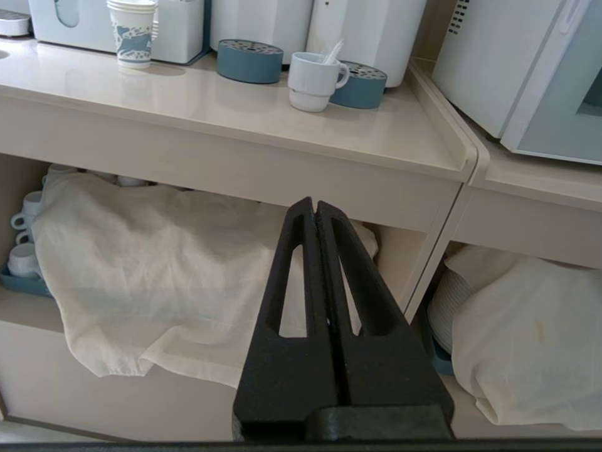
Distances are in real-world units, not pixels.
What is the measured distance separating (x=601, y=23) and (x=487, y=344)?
561 millimetres

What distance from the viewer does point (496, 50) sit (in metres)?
0.662

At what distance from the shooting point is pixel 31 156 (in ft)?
1.917

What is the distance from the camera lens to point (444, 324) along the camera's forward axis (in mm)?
897

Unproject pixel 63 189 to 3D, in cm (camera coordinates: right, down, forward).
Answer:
(-50.6, -7.8, 84.8)

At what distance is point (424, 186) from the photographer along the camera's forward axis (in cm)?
56.1

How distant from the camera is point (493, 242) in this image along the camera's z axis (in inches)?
23.69

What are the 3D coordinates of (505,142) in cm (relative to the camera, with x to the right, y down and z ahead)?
(30.0, -12.3, 62.2)

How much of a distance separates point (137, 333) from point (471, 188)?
0.676 m

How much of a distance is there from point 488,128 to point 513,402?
539 millimetres

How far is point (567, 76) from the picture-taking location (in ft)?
1.806

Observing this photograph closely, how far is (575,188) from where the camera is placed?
569 mm

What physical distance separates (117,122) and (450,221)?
47.7 cm

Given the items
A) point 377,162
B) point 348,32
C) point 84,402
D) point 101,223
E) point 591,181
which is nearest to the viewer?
point 377,162

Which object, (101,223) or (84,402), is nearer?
(101,223)

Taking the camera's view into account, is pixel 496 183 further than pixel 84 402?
No

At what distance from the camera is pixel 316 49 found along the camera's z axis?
79.4cm

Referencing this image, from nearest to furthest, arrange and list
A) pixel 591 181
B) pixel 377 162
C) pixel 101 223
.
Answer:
pixel 377 162 → pixel 591 181 → pixel 101 223

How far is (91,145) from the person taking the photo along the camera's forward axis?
562 millimetres

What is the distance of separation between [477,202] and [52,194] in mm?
814

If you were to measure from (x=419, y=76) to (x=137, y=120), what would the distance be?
606 mm

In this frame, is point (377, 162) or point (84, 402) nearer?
point (377, 162)

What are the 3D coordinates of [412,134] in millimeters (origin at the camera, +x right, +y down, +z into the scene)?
(167, -138, 630)
